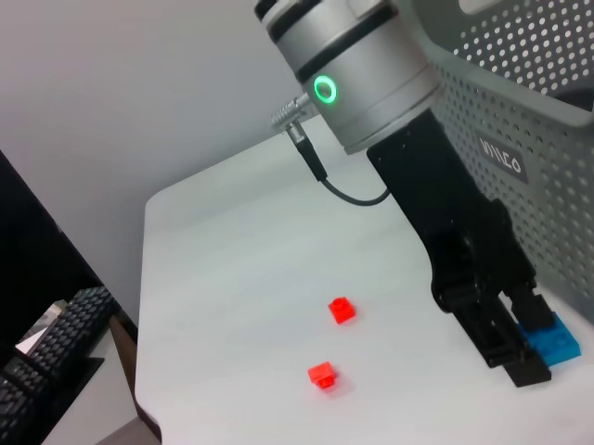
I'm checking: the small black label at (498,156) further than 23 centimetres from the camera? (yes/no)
Yes
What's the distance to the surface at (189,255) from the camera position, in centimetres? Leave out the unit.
62.9
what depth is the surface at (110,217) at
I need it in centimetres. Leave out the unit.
83.0
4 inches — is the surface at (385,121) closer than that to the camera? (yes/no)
No
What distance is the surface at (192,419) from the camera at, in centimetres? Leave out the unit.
42.4
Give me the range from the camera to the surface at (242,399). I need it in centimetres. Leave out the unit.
42.0
